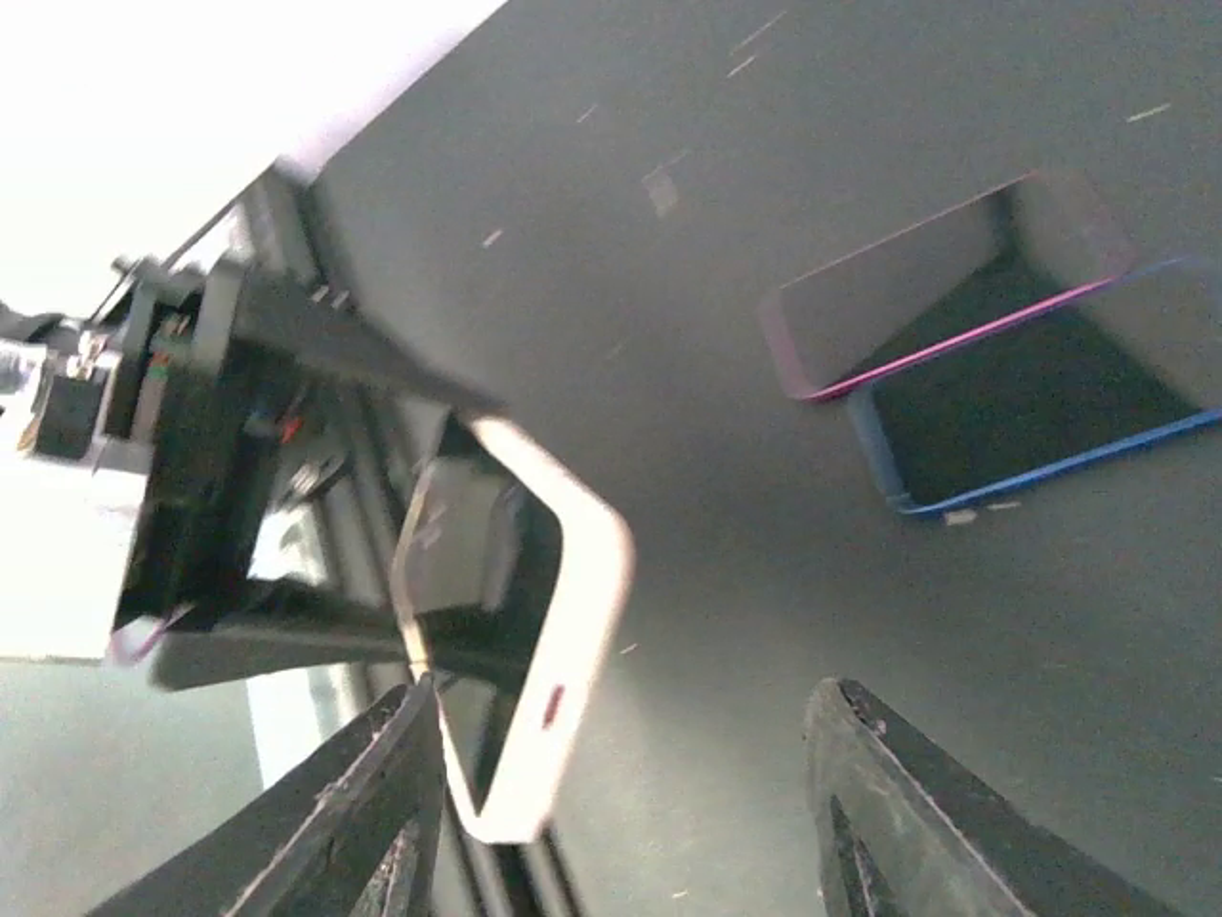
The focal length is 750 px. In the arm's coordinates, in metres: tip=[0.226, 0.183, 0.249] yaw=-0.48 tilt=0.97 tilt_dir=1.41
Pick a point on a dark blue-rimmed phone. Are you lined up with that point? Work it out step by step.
Dark blue-rimmed phone: at (1110, 373)
Spot straight below the gripper: (883, 788)
Gap right in the picture ≈ 0.114 m
Gap up in the picture ≈ 0.153 m
Picture right, in the arm's axes = (cos(yaw), sin(yaw)) = (cos(-0.48), sin(-0.48)) = (0.887, -0.462)
Picture up, in the arm's axes = (-sin(yaw), cos(yaw)) = (0.462, 0.887)
Move = gap right × picture right + gap up × picture up = 0.114 × (0.887, -0.462) + 0.153 × (0.462, 0.887) = (0.172, 0.083) m
Target = tip + move = (0.226, 0.183) + (0.172, 0.083) = (0.398, 0.266) m
Distance to move = √(0.172² + 0.083²) = 0.191 m
Lined up (within 0.02 m)? 0.191 ≥ 0.02, so no
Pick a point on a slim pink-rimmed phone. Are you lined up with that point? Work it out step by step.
Slim pink-rimmed phone: at (1024, 247)
Spot straight below the gripper: (883, 788)
Gap right in the picture ≈ 0.098 m
Gap up in the picture ≈ 0.228 m
Picture right, in the arm's axes = (cos(yaw), sin(yaw)) = (cos(-0.48), sin(-0.48)) = (0.887, -0.462)
Picture up, in the arm's axes = (-sin(yaw), cos(yaw)) = (0.462, 0.887)
Move = gap right × picture right + gap up × picture up = 0.098 × (0.887, -0.462) + 0.228 × (0.462, 0.887) = (0.192, 0.157) m
Target = tip + move = (0.226, 0.183) + (0.192, 0.157) = (0.418, 0.340) m
Distance to move = √(0.192² + 0.157²) = 0.248 m
Lined up (within 0.02 m)? 0.248 ≥ 0.02, so no
